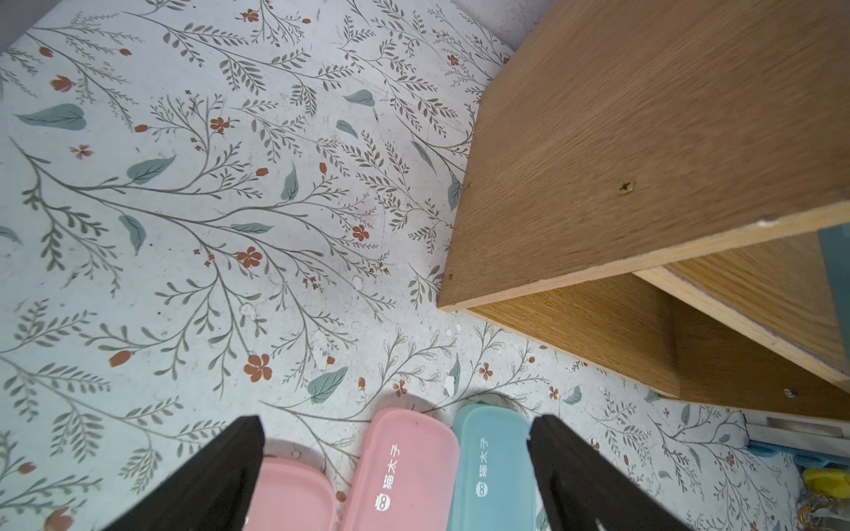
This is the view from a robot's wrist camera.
right of the claw: the teal case located at column 494, row 491? Reply YES or NO. Answer: YES.
Are the gripper fingertips closer than 6 cm to the pink case located at column 411, row 450? Reply YES or NO. Answer: NO.
How far past the fingertips, in the pointing direction, is the teal case located at column 494, row 491, in cm? Number only. Answer: 6.8
